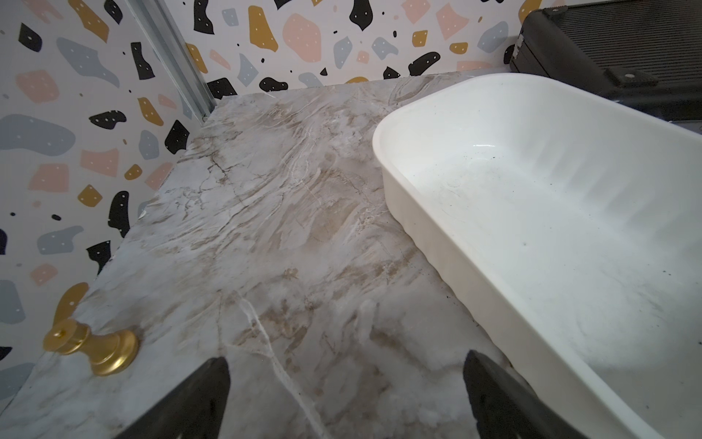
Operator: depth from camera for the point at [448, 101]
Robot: Approximately 21.7 centimetres
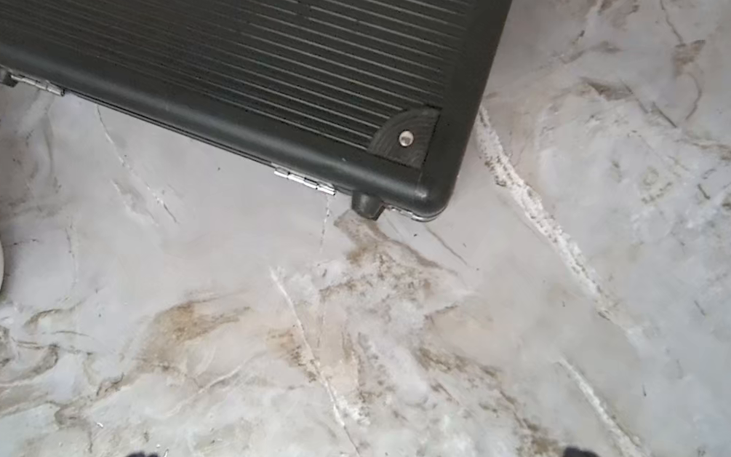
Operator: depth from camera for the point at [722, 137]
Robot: Approximately 25.0 centimetres
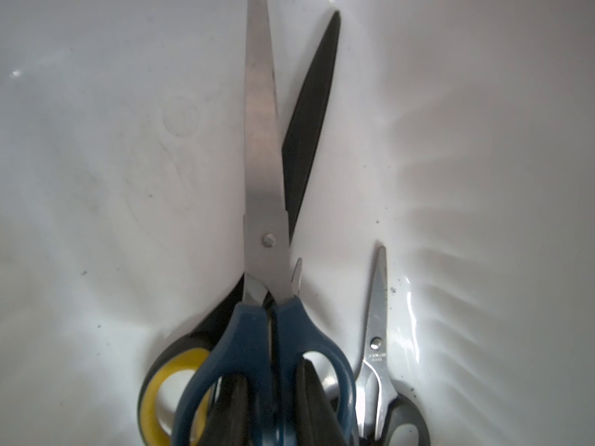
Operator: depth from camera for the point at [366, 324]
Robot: Approximately 10.8 centimetres
